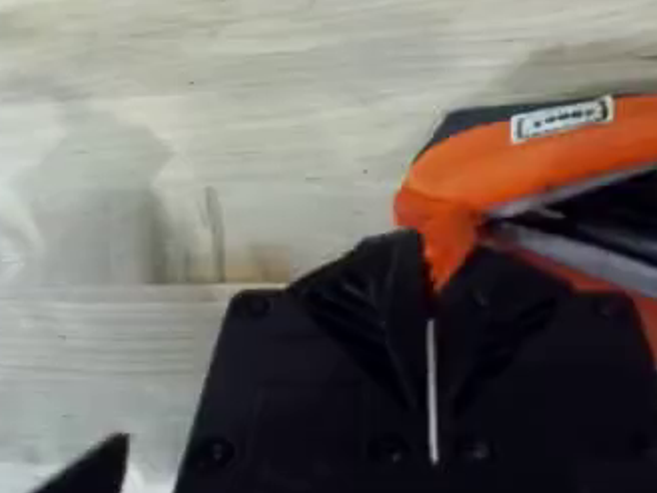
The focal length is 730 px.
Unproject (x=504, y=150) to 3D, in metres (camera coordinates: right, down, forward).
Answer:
(0.059, -0.032, 0.240)

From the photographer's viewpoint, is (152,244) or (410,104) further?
(152,244)

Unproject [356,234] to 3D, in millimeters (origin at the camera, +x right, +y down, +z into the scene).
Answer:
(13, -6, 330)

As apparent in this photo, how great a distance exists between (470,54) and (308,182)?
92 millimetres

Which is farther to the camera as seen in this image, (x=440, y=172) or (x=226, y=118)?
(x=226, y=118)

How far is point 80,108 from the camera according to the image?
1.220 ft

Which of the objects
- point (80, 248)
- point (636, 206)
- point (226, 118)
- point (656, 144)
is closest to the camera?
point (656, 144)

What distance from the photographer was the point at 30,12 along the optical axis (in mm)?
376

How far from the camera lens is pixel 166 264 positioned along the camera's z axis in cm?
36.4

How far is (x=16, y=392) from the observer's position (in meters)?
0.401

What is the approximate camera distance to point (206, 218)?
1.163 feet

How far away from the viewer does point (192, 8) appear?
0.346 meters

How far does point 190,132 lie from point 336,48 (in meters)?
0.081

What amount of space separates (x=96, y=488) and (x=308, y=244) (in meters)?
0.138

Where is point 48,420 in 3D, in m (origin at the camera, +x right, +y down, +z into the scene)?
(-0.139, 0.087, 0.396)

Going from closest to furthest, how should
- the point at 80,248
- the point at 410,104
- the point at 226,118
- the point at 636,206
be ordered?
the point at 636,206
the point at 410,104
the point at 226,118
the point at 80,248

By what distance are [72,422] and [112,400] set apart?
0.086ft

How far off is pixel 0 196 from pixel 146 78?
0.101 meters

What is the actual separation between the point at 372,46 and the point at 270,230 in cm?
9.6

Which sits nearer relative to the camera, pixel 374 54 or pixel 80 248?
pixel 374 54

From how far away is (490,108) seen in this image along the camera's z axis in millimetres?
299

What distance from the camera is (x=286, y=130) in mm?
336

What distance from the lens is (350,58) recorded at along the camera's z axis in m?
0.322
